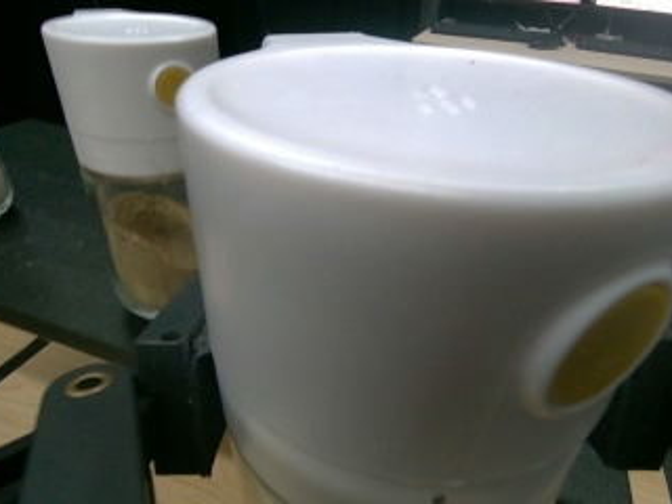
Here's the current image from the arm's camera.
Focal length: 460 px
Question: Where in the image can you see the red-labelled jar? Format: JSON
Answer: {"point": null}

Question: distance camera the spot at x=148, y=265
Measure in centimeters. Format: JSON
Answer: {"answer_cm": 18.3}

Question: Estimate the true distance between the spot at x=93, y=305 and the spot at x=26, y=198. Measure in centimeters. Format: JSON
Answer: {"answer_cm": 12.1}

